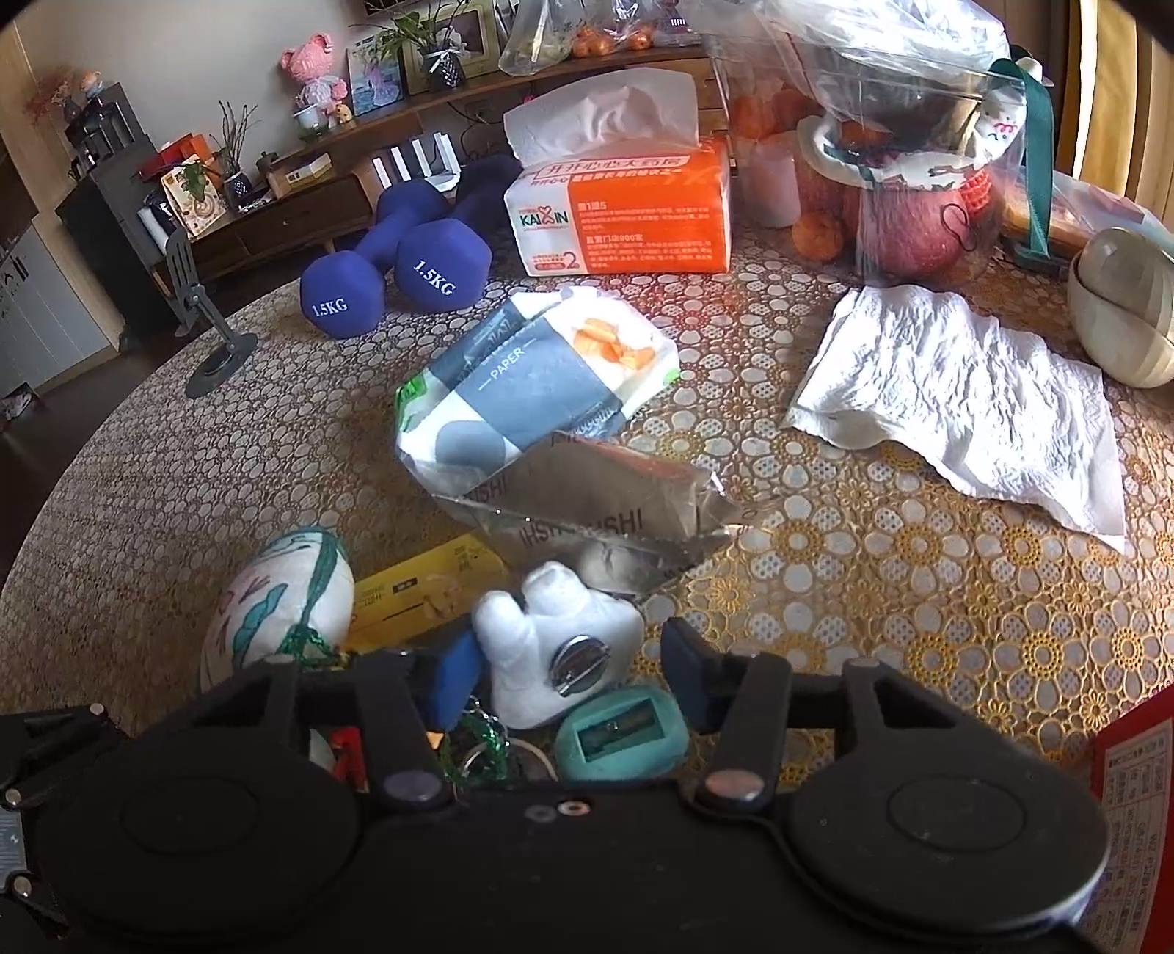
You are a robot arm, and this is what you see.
The fruit bag at (910, 147) should sit in the middle of the final image. Trimming is not allowed, only adding canvas: which side, left or right? -> Right
If you ran a tape measure from the lens to each object, which of the white plush or the paper pack would give the larger reading? -> The paper pack
Would the centre of the photo get closer to the paper towel at (968, 400) if the paper towel at (968, 400) were nudged slightly leftward? -> Yes
